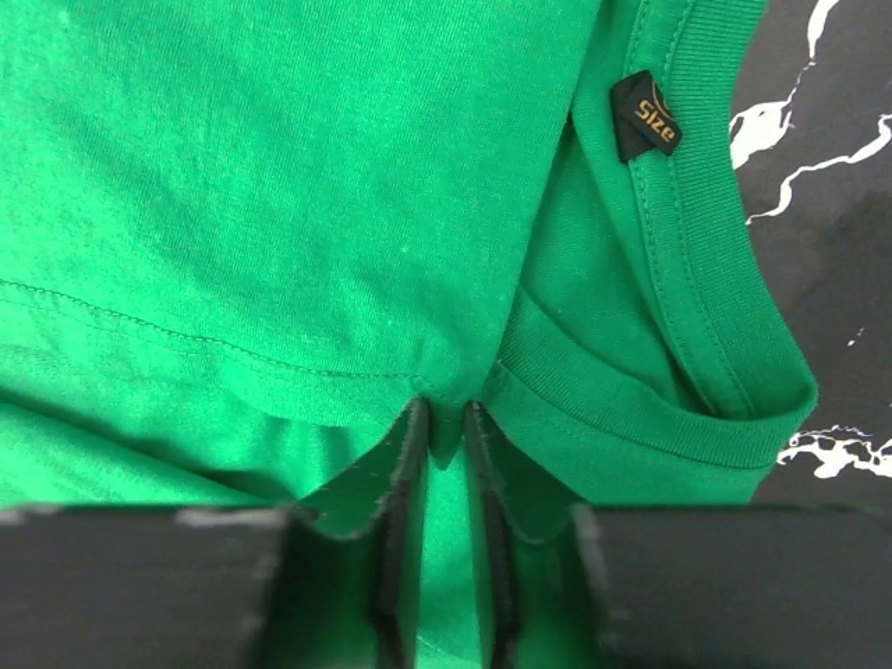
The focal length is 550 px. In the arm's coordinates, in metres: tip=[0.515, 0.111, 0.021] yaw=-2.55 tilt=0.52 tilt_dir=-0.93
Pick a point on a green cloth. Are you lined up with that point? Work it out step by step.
Green cloth: at (280, 183)
Going straight down, the gripper lands at: (445, 411)
Offset right in the picture ≈ -0.036 m
Offset up in the picture ≈ 0.061 m
Picture right, in the arm's axes = (cos(yaw), sin(yaw)) = (cos(-2.55), sin(-2.55)) = (-0.830, -0.558)
Picture up, in the arm's axes = (-sin(yaw), cos(yaw)) = (0.558, -0.830)
Move = offset right × picture right + offset up × picture up = -0.036 × (-0.830, -0.558) + 0.061 × (0.558, -0.830) = (0.064, -0.031) m
New position = tip + move = (0.515, 0.111) + (0.064, -0.031) = (0.579, 0.080) m
Length of the move = √(0.064² + (-0.031)²) = 0.071 m
Lined up (within 0.02 m)? 0.071 ≥ 0.02, so no
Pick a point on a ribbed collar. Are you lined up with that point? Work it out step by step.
Ribbed collar: at (665, 407)
Going straight down, the gripper lands at: (445, 411)
Offset right in the picture ≈ 0.056 m
Offset up in the picture ≈ 0.006 m
Picture right, in the arm's axes = (cos(yaw), sin(yaw)) = (cos(-2.55), sin(-2.55)) = (-0.830, -0.558)
Picture up, in the arm's axes = (-sin(yaw), cos(yaw)) = (0.558, -0.830)
Move = offset right × picture right + offset up × picture up = 0.056 × (-0.830, -0.558) + 0.006 × (0.558, -0.830) = (-0.043, -0.036) m
New position = tip + move = (0.515, 0.111) + (-0.043, -0.036) = (0.472, 0.075) m
Length of the move = √((-0.043)² + (-0.036)²) = 0.056 m
Lined up (within 0.02 m)? 0.056 ≥ 0.02, so no
